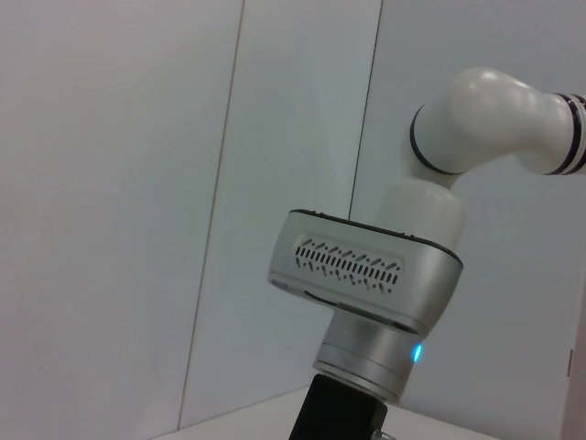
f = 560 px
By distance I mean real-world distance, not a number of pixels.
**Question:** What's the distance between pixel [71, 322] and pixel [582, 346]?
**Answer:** Around 0.727 m

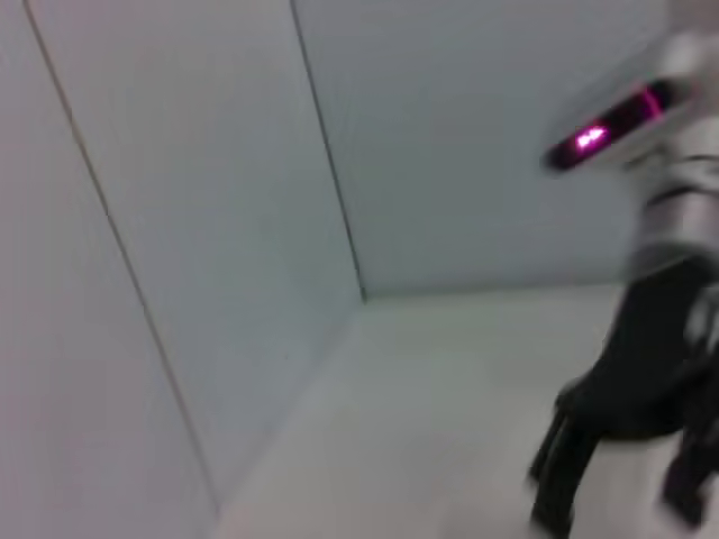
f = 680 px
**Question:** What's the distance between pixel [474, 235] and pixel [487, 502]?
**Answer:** Around 0.386 m

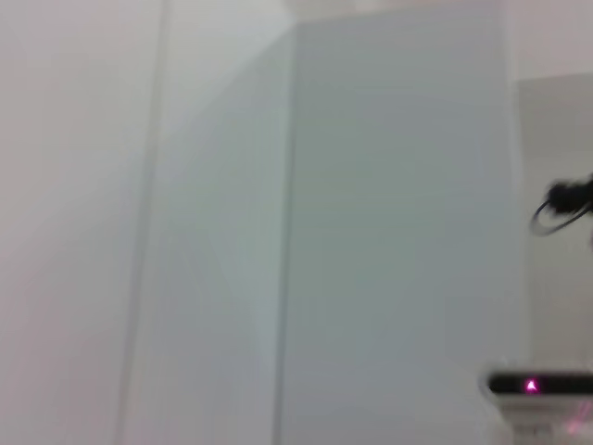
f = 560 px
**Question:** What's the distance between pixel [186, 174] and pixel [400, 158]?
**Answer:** Around 0.413 m

